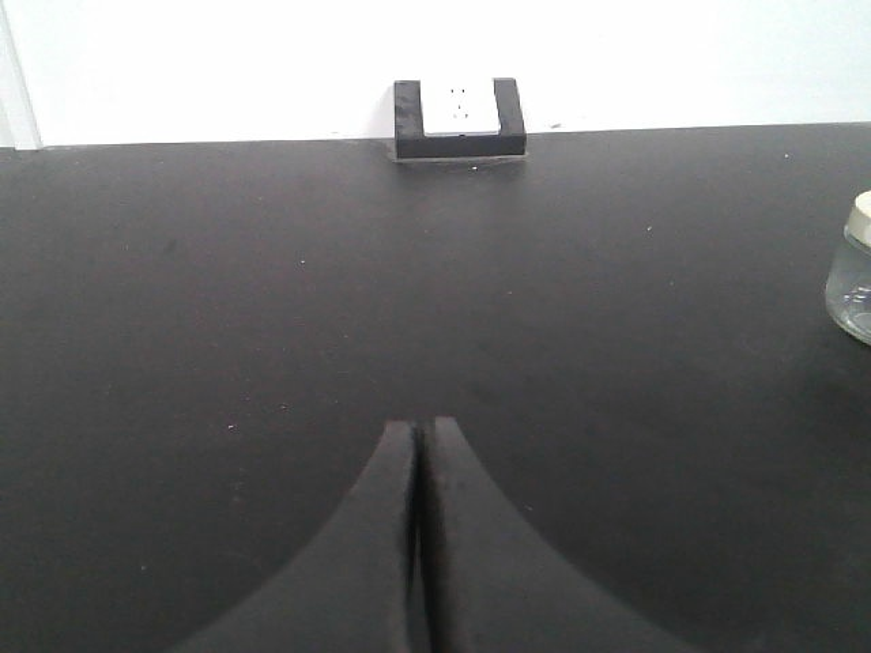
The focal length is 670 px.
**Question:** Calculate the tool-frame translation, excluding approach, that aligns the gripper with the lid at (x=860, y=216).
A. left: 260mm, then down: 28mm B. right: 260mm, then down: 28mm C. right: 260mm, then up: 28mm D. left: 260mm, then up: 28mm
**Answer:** B

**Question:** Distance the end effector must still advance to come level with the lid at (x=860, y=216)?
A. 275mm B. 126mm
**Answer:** A

